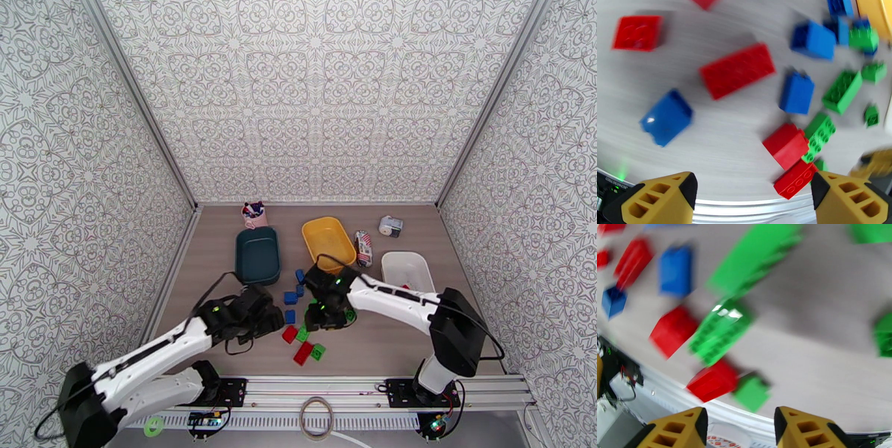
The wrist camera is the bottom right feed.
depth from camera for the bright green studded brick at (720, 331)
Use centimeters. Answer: 12.0 centimeters
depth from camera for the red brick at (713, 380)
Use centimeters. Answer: 15.3 centimeters
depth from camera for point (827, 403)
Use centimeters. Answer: 15.3 centimeters
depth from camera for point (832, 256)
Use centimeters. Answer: 8.6 centimeters
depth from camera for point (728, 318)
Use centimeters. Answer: 11.4 centimeters
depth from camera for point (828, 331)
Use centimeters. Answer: 11.5 centimeters
